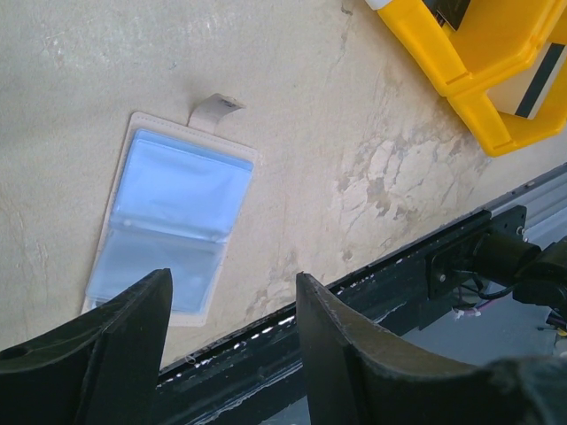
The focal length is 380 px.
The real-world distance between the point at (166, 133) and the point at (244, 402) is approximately 11.0 in.
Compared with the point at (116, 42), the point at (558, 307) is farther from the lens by 7.9 in.
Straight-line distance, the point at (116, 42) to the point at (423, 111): 12.0 in.
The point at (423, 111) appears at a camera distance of 16.0 in.
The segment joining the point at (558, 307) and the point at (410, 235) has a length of 6.7 in.
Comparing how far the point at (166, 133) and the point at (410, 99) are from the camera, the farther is the point at (410, 99).
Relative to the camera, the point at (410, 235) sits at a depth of 18.1 in.
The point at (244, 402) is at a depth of 15.0 in.
